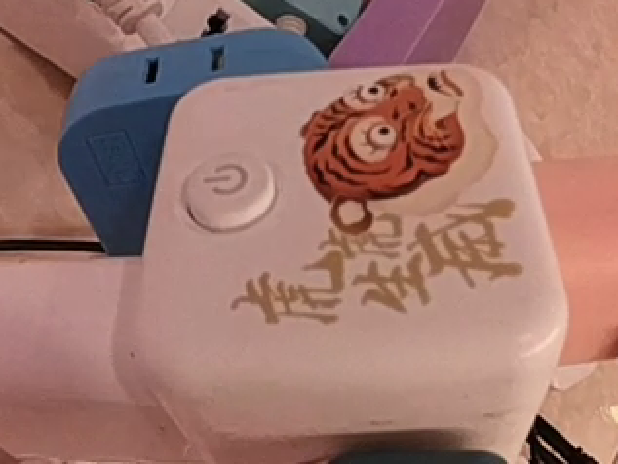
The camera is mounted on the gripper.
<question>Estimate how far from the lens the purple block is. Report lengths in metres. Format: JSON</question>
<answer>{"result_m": 0.287}</answer>
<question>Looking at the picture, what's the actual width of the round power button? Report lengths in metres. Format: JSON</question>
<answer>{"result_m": 0.012}</answer>
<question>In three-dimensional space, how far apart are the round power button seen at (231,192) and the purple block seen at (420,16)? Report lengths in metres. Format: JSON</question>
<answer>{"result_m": 0.218}</answer>
